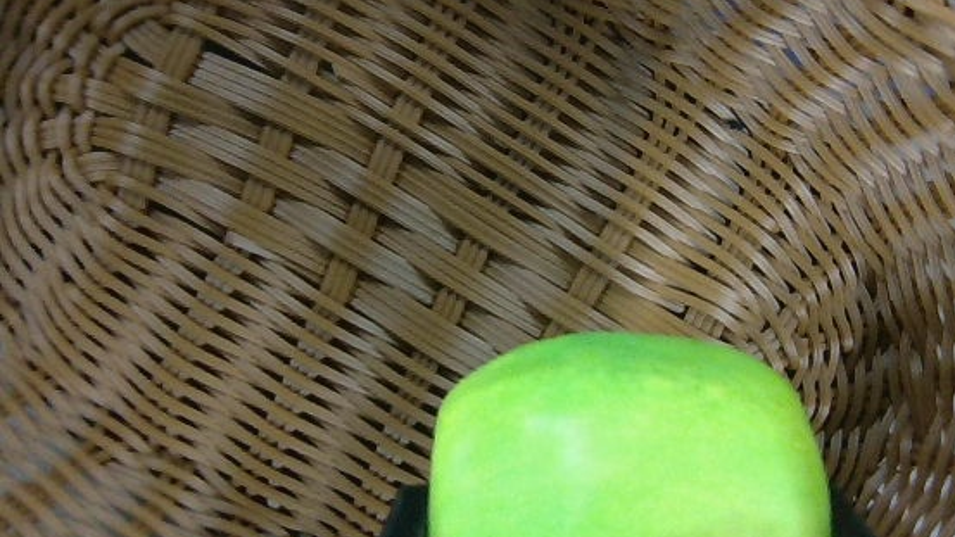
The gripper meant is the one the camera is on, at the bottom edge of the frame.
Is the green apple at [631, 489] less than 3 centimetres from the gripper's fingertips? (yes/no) no
